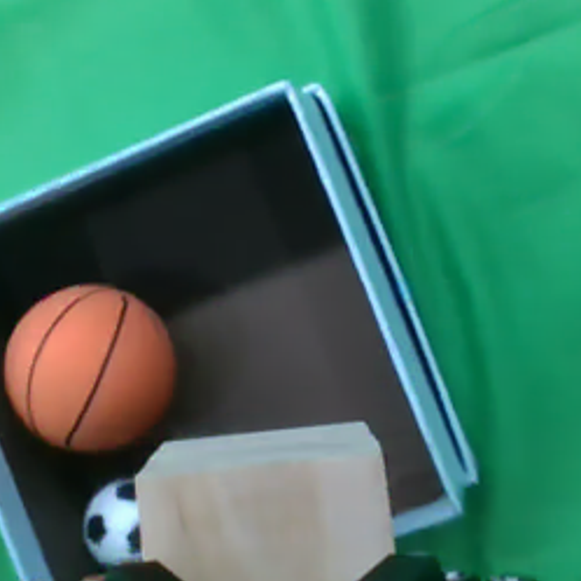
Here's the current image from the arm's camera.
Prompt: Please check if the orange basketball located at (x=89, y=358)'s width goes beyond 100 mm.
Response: no

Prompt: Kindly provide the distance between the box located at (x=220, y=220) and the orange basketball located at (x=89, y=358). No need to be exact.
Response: 82 mm

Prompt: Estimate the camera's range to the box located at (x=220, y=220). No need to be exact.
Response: 406 mm

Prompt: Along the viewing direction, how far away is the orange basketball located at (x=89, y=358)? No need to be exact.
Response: 356 mm

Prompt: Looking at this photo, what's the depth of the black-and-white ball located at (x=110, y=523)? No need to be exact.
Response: 381 mm

